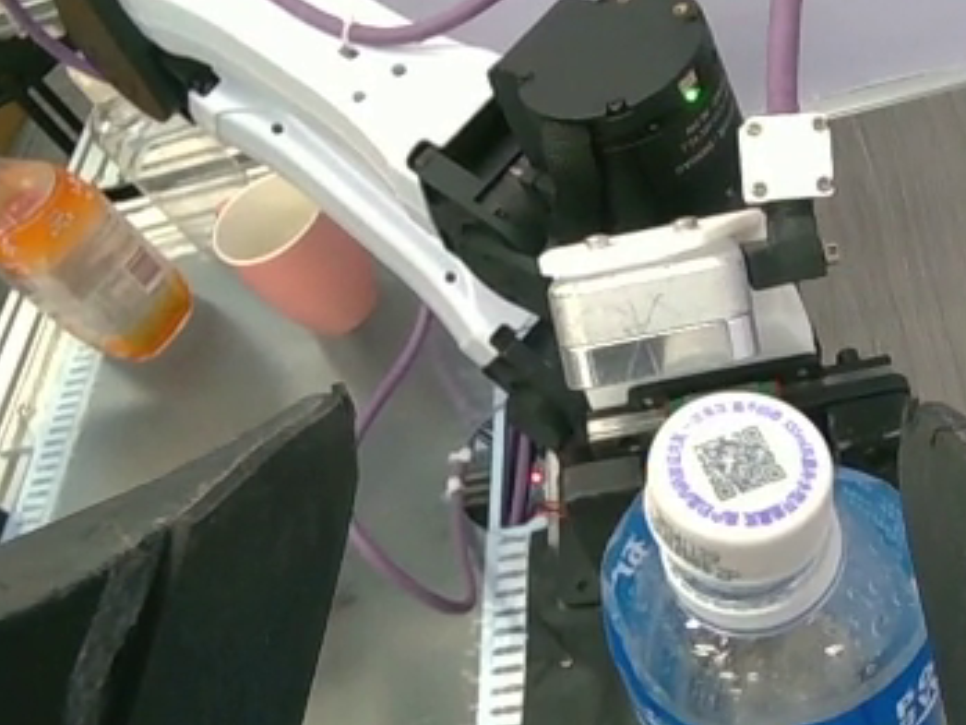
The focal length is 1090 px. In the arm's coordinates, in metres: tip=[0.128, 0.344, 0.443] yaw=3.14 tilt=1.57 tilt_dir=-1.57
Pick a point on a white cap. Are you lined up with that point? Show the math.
White cap: at (737, 496)
Going straight down, the gripper lands at: (664, 504)
Error right in the image ≈ 0.012 m
Error up in the image ≈ 0.000 m
Image right, in the arm's axes = (cos(yaw), sin(yaw)) = (cos(3.14), sin(3.14)) = (-1.000, 0.002)
Image up, in the arm's axes = (-sin(yaw), cos(yaw)) = (-0.002, -1.000)
Move = error right · image right + error up · image up = 0.012 · (-1.000, 0.002) + 0.000 · (-0.002, -1.000) = (-0.012, 0.000) m
Goal = tip + move = (0.128, 0.344) + (-0.012, 0.000) = (0.116, 0.344) m
Length of the move = √((-0.012)² + 0.000²) = 0.012 m
Lined up (within 0.02 m)? 0.012 < 0.02, so yes
